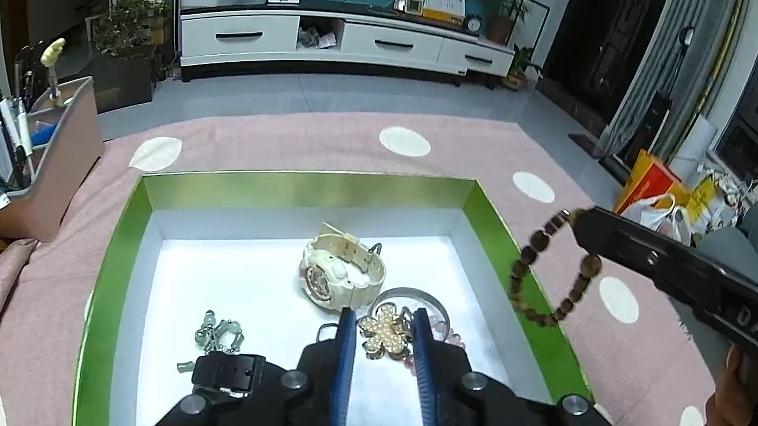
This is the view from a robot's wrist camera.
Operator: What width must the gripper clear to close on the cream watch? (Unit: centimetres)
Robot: approximately 5.9 cm
